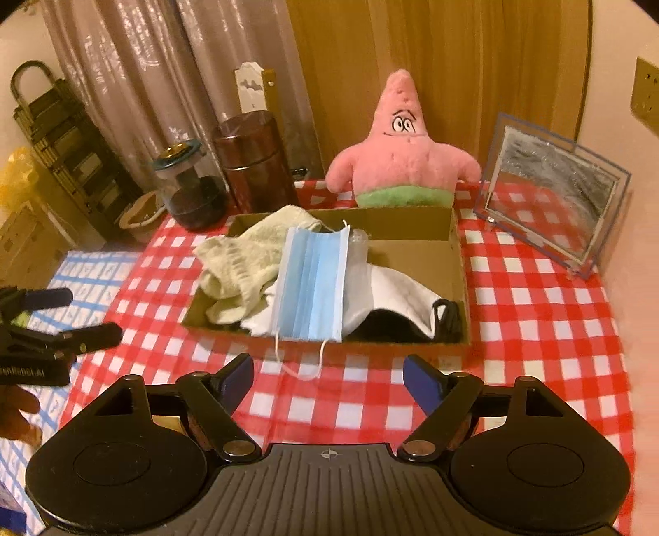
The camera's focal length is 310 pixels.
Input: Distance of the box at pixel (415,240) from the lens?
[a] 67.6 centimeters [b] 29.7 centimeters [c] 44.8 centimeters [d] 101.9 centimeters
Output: [c]
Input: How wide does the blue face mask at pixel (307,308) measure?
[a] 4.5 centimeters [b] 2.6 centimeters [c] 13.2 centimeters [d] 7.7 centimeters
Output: [d]
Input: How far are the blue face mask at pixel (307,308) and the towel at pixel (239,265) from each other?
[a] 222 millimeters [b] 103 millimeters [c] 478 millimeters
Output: [b]
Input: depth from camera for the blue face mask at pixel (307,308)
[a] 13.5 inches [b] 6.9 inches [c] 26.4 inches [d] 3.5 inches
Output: [a]
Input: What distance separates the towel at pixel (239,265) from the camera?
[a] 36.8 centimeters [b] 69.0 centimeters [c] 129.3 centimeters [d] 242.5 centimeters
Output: [a]
